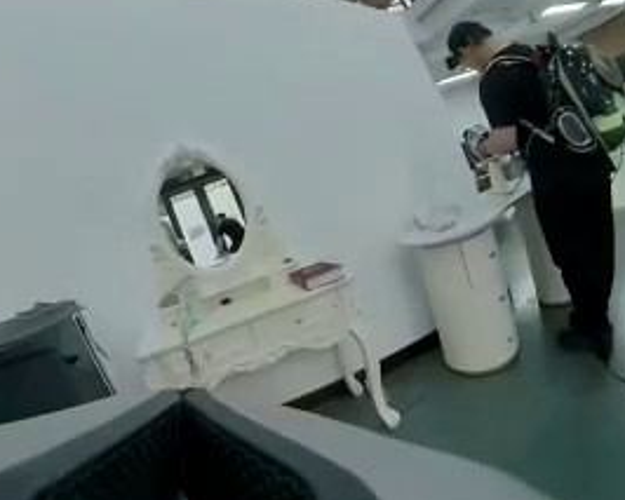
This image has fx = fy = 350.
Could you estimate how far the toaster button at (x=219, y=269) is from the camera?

I can't find the toaster button in this picture.

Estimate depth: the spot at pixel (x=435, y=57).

Around 4.41 m

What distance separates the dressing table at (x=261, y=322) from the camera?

Around 1.50 m

